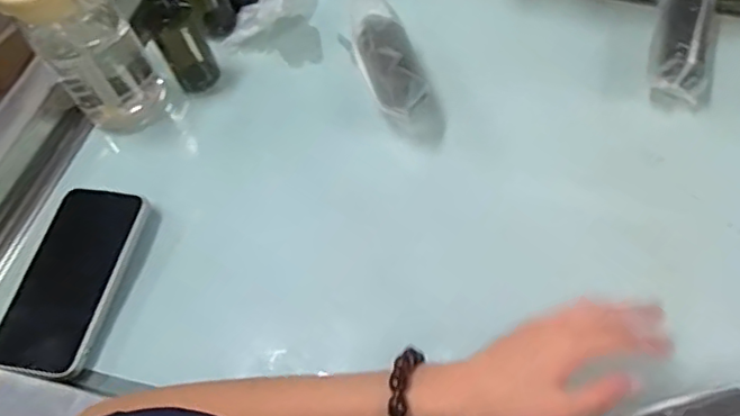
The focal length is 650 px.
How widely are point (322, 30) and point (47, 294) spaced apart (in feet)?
1.163

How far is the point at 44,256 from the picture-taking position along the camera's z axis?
1.876 feet

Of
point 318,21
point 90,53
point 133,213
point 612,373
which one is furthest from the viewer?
point 318,21

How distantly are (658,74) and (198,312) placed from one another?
0.453m

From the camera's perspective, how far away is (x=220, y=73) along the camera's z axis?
2.175ft

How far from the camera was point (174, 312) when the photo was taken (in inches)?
22.18

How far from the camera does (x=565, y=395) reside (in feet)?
1.201

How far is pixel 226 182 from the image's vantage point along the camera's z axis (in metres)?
0.627

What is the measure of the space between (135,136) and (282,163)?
143 mm

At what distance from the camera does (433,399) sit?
0.377 metres

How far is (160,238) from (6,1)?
0.211 m

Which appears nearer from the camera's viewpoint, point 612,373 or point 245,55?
point 612,373

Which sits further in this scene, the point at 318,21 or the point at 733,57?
the point at 318,21

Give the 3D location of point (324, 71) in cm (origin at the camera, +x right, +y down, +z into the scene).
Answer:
(-4.4, -13.7, 65.9)

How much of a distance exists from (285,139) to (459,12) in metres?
0.215

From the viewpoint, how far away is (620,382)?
366mm

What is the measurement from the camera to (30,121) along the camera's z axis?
626mm

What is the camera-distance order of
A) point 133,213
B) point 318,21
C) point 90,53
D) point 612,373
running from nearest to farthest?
point 612,373, point 133,213, point 90,53, point 318,21

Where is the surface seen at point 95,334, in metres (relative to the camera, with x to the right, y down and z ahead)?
(-0.210, 0.098, 0.529)

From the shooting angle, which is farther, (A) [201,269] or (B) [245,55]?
(B) [245,55]

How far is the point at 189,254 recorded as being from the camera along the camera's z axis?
0.587 metres

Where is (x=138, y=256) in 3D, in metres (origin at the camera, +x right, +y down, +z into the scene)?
(-0.190, 0.041, 0.564)

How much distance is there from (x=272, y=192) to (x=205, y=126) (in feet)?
0.322
